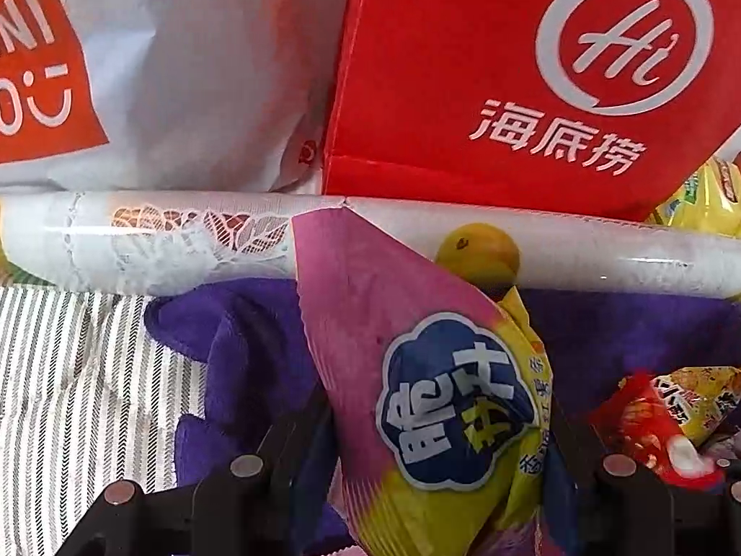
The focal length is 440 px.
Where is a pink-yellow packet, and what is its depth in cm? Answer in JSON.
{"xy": [432, 395], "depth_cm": 8.5}
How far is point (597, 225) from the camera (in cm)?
22.2
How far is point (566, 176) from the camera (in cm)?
23.4
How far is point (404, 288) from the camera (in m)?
0.096
